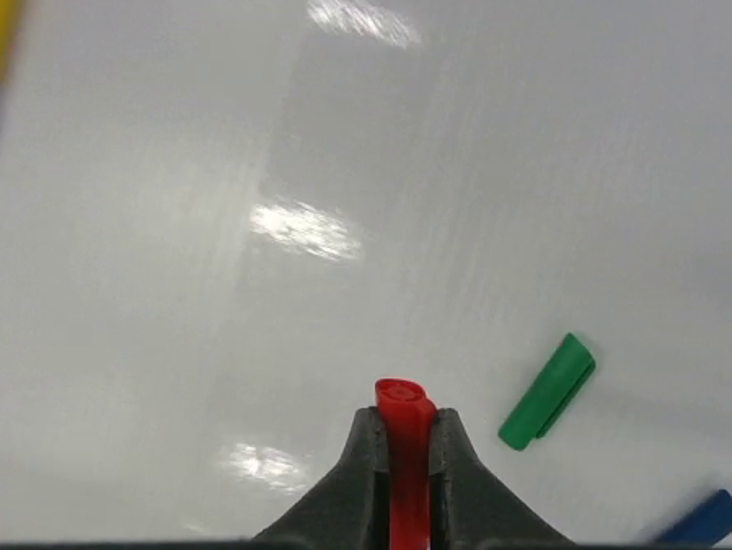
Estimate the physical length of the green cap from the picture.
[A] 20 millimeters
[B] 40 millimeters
[B]
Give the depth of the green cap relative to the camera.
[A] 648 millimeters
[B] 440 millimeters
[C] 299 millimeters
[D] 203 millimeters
[D]
